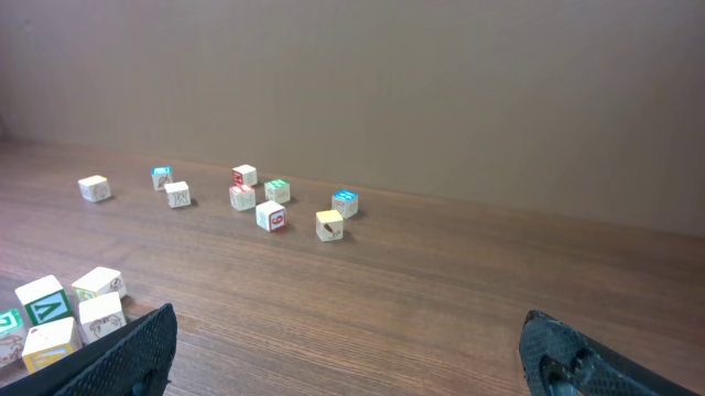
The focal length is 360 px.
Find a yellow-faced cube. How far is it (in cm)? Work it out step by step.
Position in the image: (328, 219)
Endpoints: (329, 210), (329, 240)
Apparent span = 240 - 210 = 30 px
Real span ~ 4.0 cm
Distance = focal length * real span / apparent span = 360 * 4.0 / 30 = 48.0 cm
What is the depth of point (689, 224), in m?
0.528
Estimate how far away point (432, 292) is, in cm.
39.6
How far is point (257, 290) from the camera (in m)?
0.387
